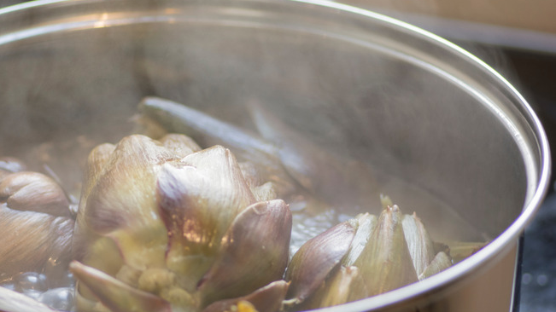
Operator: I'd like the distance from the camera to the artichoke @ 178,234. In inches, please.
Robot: 13.6
